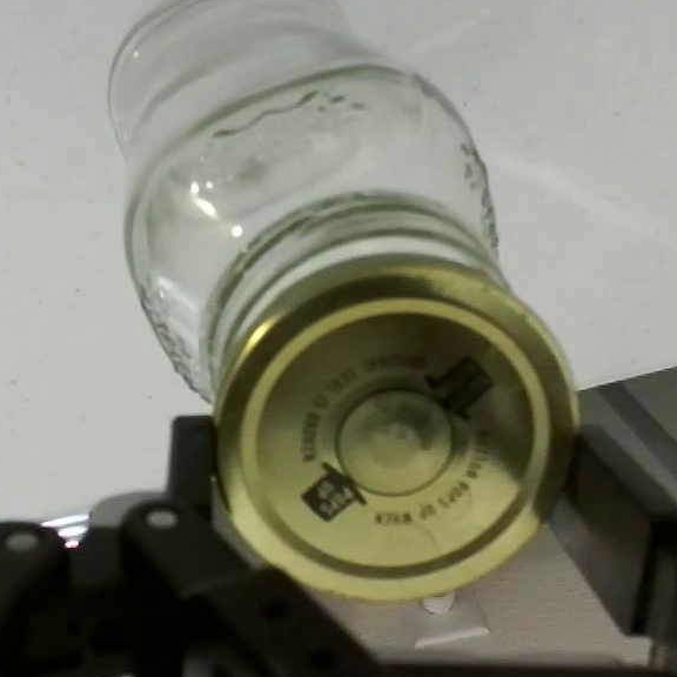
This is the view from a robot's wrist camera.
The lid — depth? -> Roughly 155 millimetres
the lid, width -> Roughly 63 millimetres
